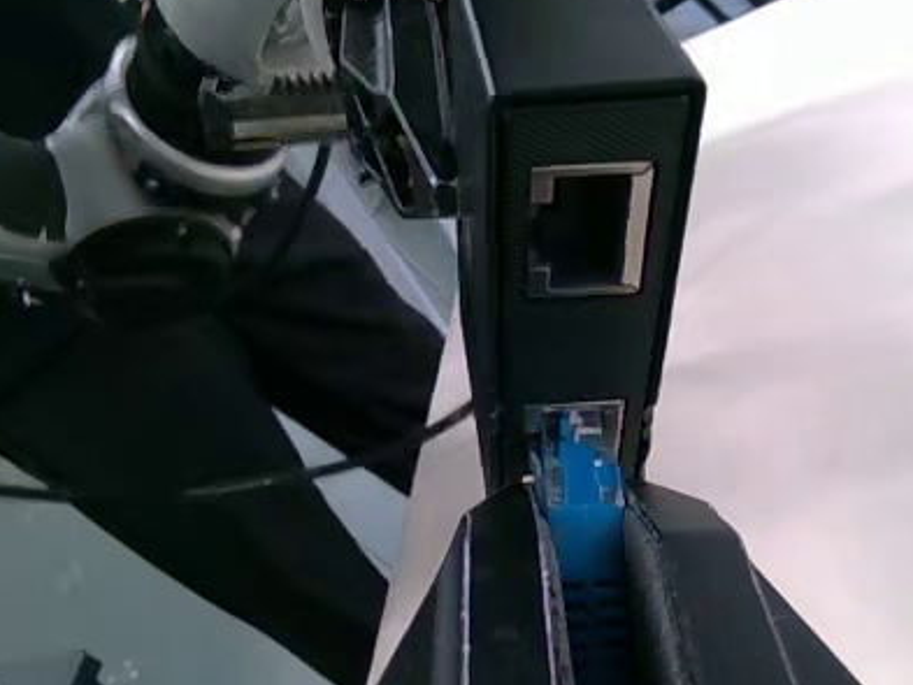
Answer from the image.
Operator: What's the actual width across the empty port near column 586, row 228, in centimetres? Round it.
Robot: 1 cm
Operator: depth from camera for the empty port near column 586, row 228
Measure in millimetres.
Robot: 86 mm
